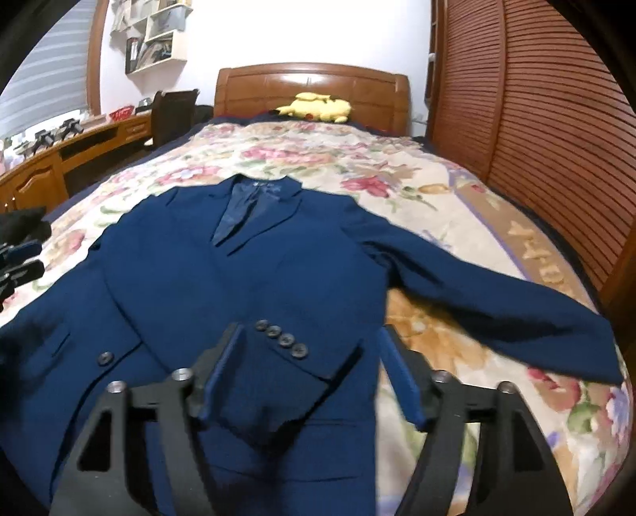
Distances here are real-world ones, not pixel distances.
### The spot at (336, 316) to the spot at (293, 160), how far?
About 67.3 cm.

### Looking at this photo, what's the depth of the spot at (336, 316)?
About 22.7 cm.

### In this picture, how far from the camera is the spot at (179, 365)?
About 16.2 cm.

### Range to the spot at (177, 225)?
About 36.4 cm.

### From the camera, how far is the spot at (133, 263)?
About 25.4 cm.

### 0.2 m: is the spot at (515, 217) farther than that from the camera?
Yes.

